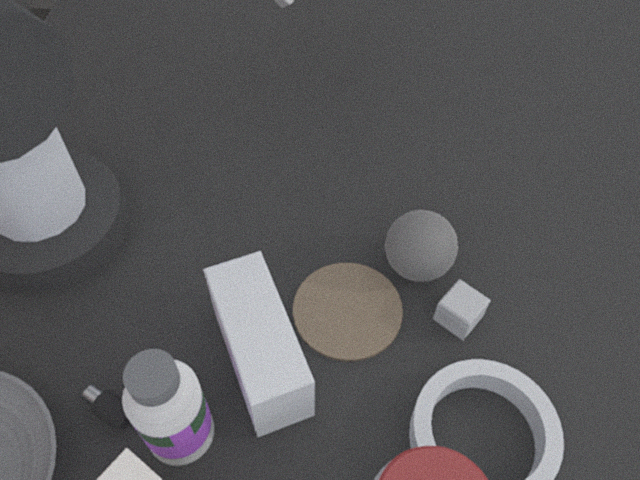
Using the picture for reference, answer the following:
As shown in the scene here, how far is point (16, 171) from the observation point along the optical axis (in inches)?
16.88

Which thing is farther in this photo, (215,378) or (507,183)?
(507,183)

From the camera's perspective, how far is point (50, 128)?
409 millimetres

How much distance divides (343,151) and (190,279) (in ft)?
0.63

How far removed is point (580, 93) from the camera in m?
0.64

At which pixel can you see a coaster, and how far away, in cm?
[347,312], 49.0 cm

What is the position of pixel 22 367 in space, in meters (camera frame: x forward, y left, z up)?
(0.466, 0.221, -0.095)

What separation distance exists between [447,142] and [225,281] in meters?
0.28

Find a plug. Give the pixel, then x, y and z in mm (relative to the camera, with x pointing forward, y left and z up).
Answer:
[106,406], at (429, 146, -114)

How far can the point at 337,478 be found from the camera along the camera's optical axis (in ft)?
1.39

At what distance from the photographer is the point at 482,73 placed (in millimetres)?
658

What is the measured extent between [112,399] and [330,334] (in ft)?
0.53

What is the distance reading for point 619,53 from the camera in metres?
0.68

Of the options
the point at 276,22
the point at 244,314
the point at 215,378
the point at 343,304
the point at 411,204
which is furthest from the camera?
the point at 276,22

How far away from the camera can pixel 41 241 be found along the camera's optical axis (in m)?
0.49

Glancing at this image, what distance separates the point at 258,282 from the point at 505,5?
1.610 feet

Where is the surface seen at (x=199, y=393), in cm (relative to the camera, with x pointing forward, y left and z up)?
(38.3, 7.4, -9.4)

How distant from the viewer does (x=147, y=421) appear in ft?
1.19

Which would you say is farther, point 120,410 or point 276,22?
point 276,22
